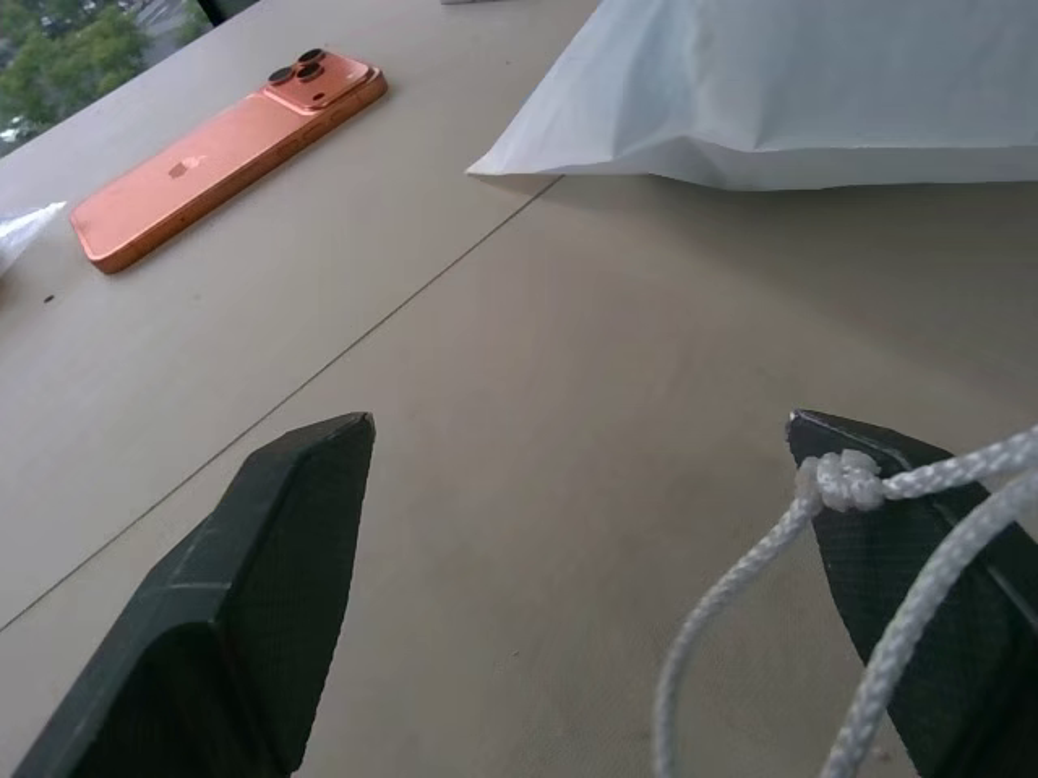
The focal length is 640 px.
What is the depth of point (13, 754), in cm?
14.6
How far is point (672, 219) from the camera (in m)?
0.19
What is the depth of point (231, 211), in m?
0.29
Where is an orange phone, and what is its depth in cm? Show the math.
Position in the image: (308, 98)
Opposite edges: (84, 248), (360, 62)
Span in pixels = sqrt((360 - 84)**2 + (248 - 62)**2) = 333 px
Physical span ~ 16.1 cm
Depth = focal length * physical span / span in pixels = 640 * 16.1 / 333 = 30.9 cm
